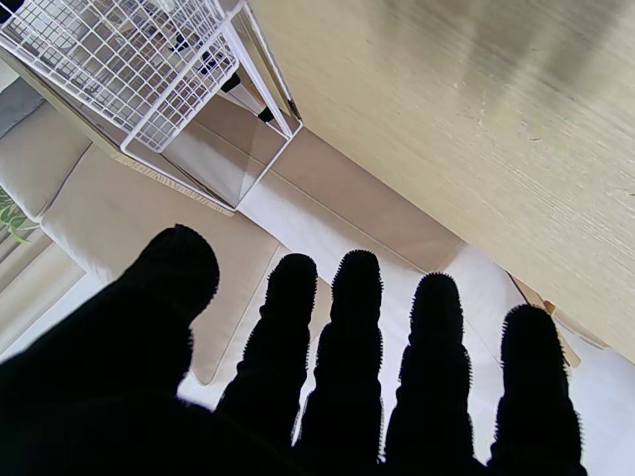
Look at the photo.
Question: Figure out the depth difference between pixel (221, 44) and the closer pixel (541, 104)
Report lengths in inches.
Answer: 7.0

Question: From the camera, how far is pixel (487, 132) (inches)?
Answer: 8.6

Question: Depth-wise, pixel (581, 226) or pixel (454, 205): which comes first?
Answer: pixel (581, 226)

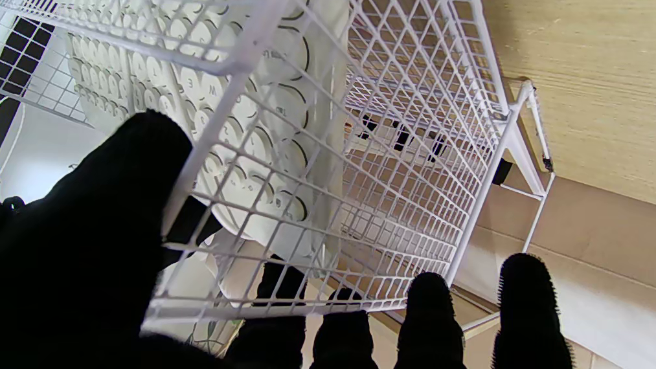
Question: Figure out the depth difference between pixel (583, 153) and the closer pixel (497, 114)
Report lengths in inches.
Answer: 3.4

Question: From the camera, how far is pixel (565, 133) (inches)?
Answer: 11.8

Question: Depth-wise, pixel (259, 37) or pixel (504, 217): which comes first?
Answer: pixel (259, 37)

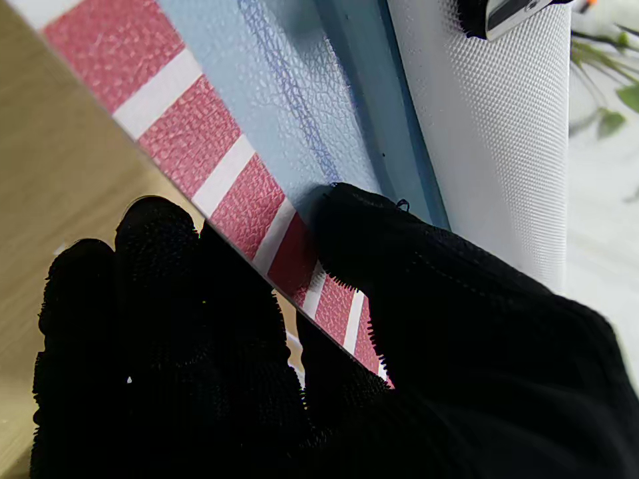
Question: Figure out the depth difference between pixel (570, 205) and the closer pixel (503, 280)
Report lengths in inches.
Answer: 23.0

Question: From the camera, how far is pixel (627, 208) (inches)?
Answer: 25.1

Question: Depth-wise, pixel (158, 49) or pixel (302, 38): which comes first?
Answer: pixel (158, 49)

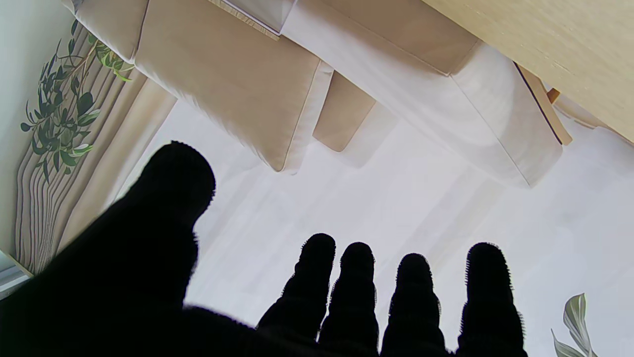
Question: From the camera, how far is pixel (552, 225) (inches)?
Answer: 17.3

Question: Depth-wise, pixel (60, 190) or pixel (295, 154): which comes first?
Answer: pixel (295, 154)

